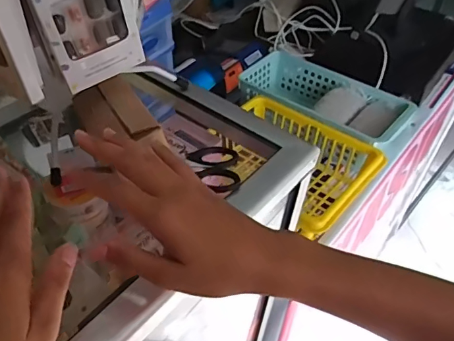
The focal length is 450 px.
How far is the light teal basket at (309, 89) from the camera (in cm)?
82.4
